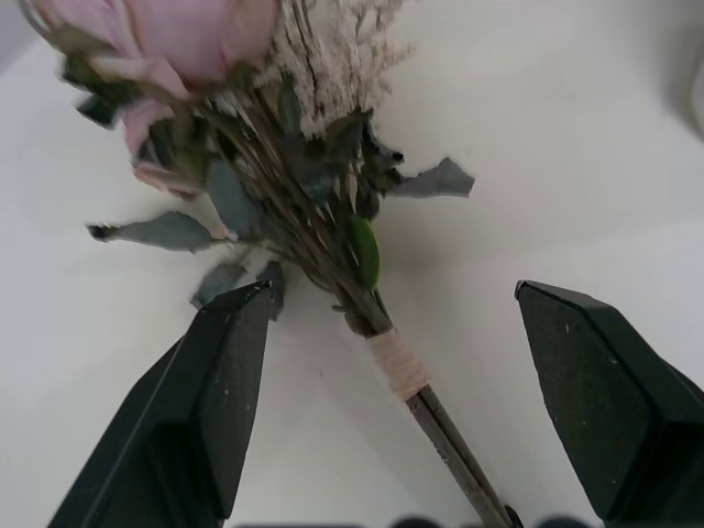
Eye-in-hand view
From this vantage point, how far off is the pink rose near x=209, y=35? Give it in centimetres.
10.8 cm.

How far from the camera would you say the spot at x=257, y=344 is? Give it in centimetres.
9.0 cm, roughly.

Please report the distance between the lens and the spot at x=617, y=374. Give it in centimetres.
6.6 cm or so.

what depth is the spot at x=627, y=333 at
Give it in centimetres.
About 7.2 cm from the camera.

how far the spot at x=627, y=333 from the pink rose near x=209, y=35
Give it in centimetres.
Looks like 11.4 cm.

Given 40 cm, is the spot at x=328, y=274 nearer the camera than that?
yes

